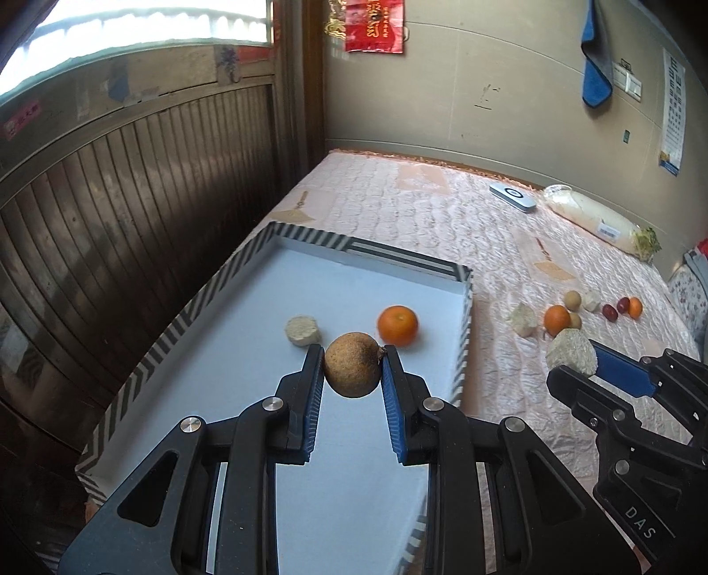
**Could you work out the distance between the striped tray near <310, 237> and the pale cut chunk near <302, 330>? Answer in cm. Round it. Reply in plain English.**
A string stretched from the striped tray near <310, 237> to the pale cut chunk near <302, 330> would measure 12 cm.

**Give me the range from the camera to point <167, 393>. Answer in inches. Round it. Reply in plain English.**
From where the picture was taken, point <167, 393> is about 7 in away.

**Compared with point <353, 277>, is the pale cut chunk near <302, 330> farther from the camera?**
No

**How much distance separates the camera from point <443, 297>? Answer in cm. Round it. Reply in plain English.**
Point <443, 297> is at a depth of 26 cm.

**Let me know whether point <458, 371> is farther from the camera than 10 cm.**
Yes

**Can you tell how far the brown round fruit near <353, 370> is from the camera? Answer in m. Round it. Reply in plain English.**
From the lens, the brown round fruit near <353, 370> is about 0.10 m away.

